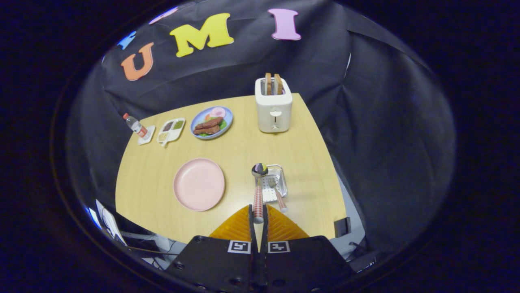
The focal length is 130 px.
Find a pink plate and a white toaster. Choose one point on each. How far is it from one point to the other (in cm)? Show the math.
Pink plate: pixel (199, 184), depth ≈ 39.4 cm
White toaster: pixel (274, 106), depth ≈ 39.1 cm
Gap across the image ≈ 38.4 cm
Depth gap = 39.4 - 39.1 = 0.3 cm
Distance = √(gap across the image² + depth gap²) = √(38.4² + 0.3²) = 38.4 cm
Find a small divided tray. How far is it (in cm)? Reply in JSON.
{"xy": [171, 130], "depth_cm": 52.9}
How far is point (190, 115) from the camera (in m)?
0.62
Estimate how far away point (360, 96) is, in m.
0.54
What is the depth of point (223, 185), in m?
0.38
